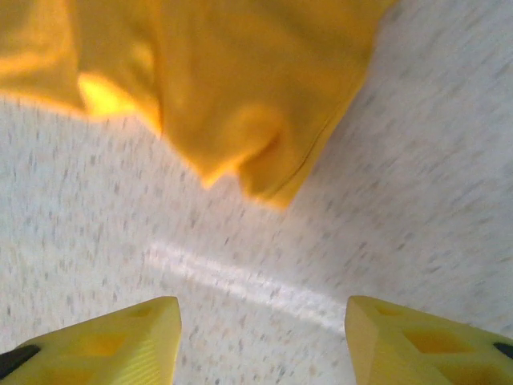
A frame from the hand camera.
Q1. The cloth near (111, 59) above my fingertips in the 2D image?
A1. yes

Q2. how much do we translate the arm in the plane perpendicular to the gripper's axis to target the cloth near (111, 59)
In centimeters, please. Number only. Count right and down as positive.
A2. -7.6, -6.4

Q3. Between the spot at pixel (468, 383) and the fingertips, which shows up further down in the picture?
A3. the spot at pixel (468, 383)

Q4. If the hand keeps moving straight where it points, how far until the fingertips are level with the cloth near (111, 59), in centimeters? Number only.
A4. 10.3

